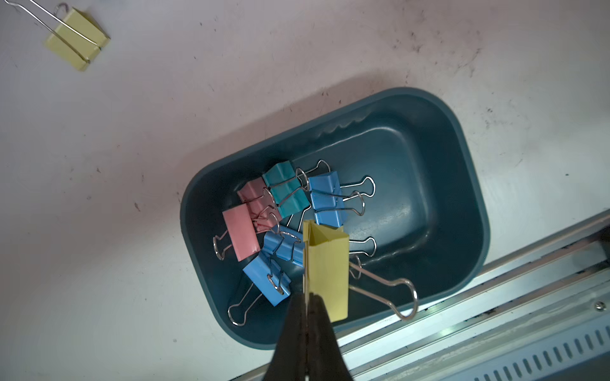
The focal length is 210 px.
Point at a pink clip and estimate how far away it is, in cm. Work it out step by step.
Position in the image: (259, 200)
Edge pixels: (248, 181), (271, 227)
Span in pixels = sqrt((271 - 248)^2 + (227 - 181)^2) = 51 px
True span: about 5.0 cm
Depth = focal length * true span / span in pixels = 210 * 5.0 / 51 = 20.6 cm
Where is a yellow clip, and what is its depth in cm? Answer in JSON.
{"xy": [327, 241], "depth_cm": 11.4}
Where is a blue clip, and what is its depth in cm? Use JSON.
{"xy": [263, 271], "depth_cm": 21.7}
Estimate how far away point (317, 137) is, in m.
0.207
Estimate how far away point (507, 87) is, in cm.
21.4
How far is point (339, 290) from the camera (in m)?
0.119
